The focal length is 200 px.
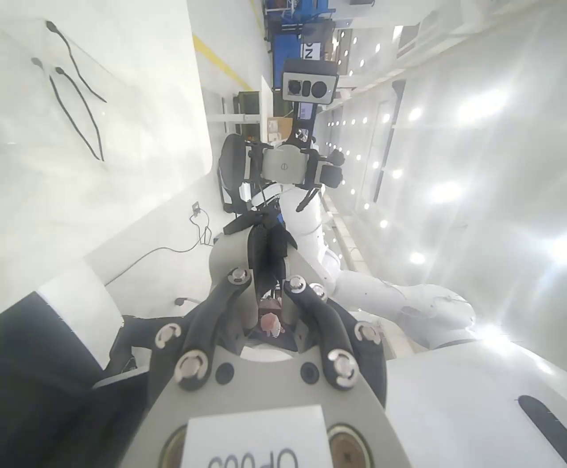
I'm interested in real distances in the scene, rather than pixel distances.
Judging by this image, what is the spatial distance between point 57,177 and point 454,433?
510 millimetres

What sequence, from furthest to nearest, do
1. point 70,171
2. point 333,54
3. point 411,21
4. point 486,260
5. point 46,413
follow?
point 333,54
point 411,21
point 486,260
point 46,413
point 70,171

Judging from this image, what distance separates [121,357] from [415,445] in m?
0.78

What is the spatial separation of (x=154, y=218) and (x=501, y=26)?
20.055 feet

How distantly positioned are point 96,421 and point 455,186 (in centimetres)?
557.2

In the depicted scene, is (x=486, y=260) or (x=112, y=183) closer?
(x=112, y=183)

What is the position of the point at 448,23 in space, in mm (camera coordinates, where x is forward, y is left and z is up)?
(3670, -3278, 3881)

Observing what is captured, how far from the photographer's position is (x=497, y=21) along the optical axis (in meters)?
3.38

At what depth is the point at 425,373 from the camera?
0.30 meters

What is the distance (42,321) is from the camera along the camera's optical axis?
41.5cm

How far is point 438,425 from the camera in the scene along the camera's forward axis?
0.24 m

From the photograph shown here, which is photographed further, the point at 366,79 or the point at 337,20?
the point at 366,79

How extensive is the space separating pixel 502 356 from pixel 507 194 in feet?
16.14

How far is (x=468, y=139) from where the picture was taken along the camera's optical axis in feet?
12.38

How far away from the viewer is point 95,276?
563mm

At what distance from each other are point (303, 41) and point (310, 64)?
619.5 cm

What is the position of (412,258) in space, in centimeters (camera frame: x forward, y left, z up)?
(480.5, -339.2, -63.3)

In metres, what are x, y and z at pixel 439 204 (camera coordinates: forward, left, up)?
(4.248, -3.579, 0.602)

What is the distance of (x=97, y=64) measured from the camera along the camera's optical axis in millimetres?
225

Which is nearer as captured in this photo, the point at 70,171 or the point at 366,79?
the point at 70,171

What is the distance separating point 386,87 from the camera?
5485 millimetres

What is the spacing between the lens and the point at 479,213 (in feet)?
12.41

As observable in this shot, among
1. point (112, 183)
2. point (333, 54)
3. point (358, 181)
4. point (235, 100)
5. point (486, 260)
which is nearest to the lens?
point (112, 183)
